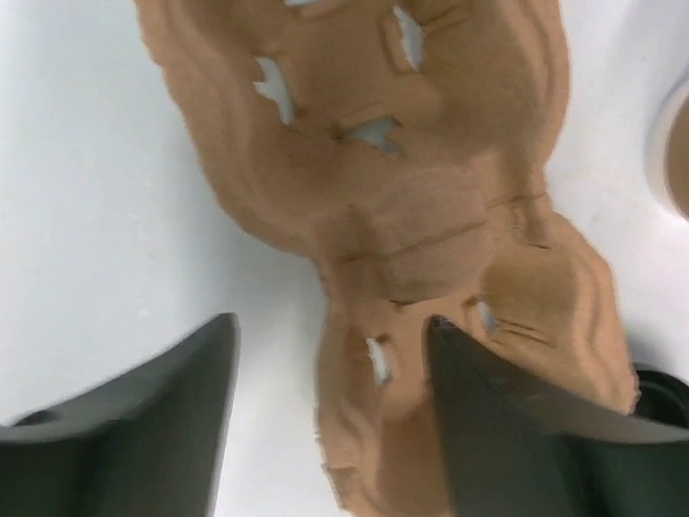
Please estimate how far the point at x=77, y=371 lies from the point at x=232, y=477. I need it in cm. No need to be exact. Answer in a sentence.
The point at x=77, y=371 and the point at x=232, y=477 sit about 7 centimetres from each other.
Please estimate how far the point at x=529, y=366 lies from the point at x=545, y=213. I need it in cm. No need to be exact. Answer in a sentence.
The point at x=529, y=366 and the point at x=545, y=213 sit about 6 centimetres from each other.
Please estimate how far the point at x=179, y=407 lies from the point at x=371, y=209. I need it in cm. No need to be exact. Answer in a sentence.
The point at x=179, y=407 and the point at x=371, y=209 sit about 7 centimetres from each other.
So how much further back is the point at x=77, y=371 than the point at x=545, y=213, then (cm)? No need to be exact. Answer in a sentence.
In this image, the point at x=77, y=371 is behind the point at x=545, y=213 by roughly 3 centimetres.
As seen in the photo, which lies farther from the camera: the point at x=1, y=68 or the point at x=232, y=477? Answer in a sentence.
Of the point at x=1, y=68 and the point at x=232, y=477, the one with the larger depth is the point at x=232, y=477.
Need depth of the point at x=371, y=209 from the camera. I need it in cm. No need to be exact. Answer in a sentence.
Relative to the camera, the point at x=371, y=209 sits at a depth of 13 centimetres.
